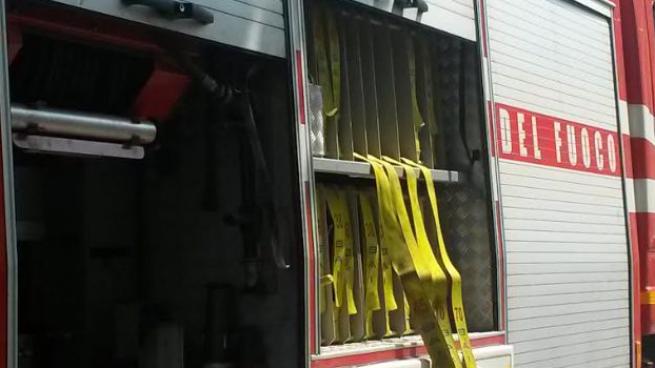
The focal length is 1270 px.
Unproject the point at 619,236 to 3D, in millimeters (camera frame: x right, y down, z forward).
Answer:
(1324, 236, 5712)

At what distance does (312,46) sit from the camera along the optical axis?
3.94m

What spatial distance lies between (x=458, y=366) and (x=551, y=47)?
1.71 m

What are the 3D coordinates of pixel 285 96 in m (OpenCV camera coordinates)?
(-0.11, -0.24, 3.54)

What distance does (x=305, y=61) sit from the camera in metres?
3.57

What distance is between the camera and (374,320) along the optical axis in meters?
4.10

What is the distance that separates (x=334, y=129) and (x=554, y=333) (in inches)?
60.2

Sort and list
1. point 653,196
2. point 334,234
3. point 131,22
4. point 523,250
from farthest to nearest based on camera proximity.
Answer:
point 653,196
point 523,250
point 334,234
point 131,22

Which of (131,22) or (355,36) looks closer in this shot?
(131,22)

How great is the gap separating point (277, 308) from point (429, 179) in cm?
91

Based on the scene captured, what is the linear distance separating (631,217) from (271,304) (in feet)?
9.18

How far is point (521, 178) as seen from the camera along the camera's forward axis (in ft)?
15.6

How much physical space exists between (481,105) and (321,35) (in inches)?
31.0

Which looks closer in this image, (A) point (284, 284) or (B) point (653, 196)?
(A) point (284, 284)

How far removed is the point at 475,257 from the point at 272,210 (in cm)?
113

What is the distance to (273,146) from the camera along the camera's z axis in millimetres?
3560

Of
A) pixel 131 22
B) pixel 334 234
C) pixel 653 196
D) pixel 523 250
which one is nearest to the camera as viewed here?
pixel 131 22

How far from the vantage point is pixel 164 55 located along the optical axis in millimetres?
3312

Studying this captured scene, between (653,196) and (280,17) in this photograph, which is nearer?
(280,17)

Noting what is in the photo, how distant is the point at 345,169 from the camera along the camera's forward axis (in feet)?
12.6

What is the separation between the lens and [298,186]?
11.5ft

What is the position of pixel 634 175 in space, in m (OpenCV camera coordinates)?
(1.47, -0.04, 6.03)

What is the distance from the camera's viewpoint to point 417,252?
401cm
